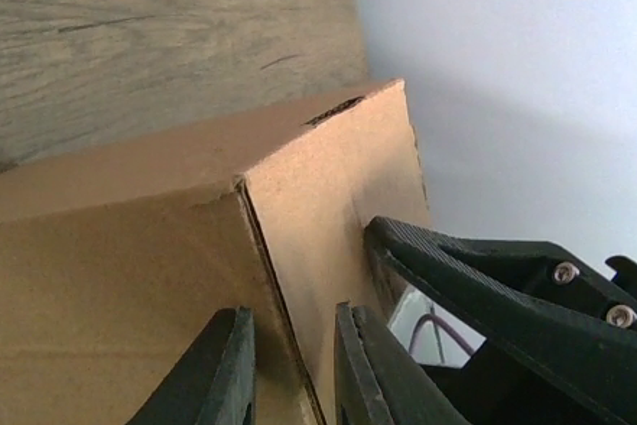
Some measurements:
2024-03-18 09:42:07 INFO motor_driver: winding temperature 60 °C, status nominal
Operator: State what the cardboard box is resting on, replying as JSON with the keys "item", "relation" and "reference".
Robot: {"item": "cardboard box", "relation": "on", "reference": "wood-grain surface"}
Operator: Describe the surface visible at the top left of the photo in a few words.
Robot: Brownish-grey wood-grain surface
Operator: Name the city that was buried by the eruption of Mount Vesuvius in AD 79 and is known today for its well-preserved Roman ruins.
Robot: The city was Pompeii.
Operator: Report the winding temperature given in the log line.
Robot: 60 °C
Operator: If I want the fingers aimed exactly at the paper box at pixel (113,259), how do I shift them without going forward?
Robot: 0.036 meters to the left; 0.002 meters up
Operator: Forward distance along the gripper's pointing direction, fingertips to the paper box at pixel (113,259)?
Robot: 0.019 meters
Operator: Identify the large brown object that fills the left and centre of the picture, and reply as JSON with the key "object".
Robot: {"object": "cardboard box"}
